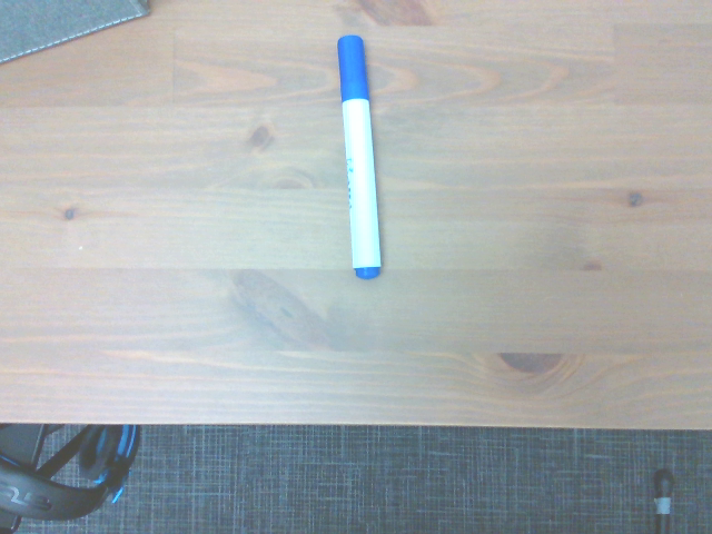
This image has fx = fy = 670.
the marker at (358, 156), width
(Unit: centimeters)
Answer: about 1.5 centimeters
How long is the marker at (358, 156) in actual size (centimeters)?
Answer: about 13.5 centimeters
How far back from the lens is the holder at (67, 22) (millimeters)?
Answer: about 380 millimeters
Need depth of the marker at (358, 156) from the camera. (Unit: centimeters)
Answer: about 36.9 centimeters
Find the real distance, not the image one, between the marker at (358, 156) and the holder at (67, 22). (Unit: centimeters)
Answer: about 18.0 centimeters
